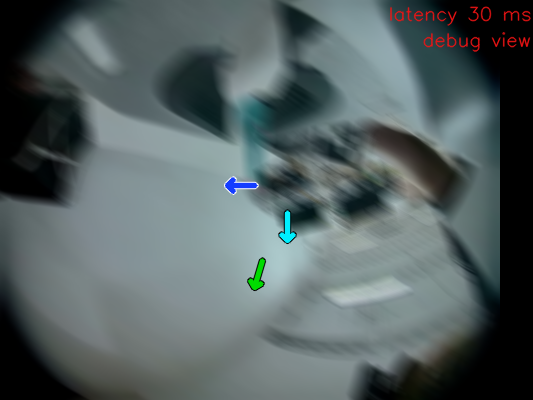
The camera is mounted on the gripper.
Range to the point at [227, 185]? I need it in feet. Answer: The point at [227, 185] appears at a camera distance of 5.2 ft.
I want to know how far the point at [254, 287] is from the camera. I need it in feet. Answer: Along the camera's viewing axis, the point at [254, 287] is 4.2 ft out.
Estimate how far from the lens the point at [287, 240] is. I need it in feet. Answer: In camera coordinates, the point at [287, 240] has a depth of 7.4 ft.
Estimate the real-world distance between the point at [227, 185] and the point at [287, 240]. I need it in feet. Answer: The estimated distance from the point at [287, 240] to the point at [227, 185] is 5.3 ft.
